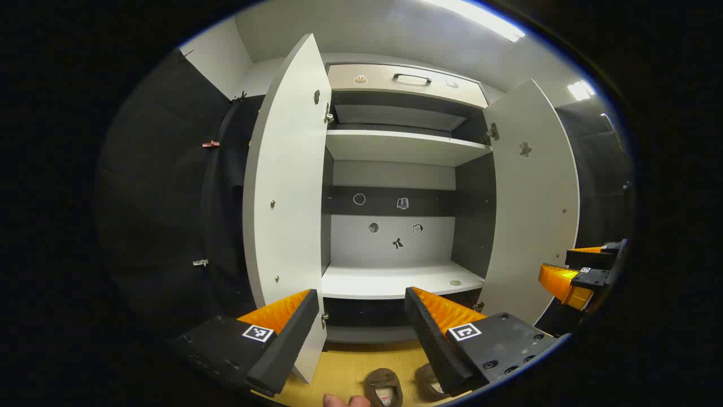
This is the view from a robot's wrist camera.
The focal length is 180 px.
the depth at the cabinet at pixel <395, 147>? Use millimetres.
514 millimetres
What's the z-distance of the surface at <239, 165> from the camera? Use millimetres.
815 millimetres
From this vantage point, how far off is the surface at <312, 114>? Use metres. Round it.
0.29 metres
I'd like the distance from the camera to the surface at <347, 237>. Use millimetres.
669 millimetres
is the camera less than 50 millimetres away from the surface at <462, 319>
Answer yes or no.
no
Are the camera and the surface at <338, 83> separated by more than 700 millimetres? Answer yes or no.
no
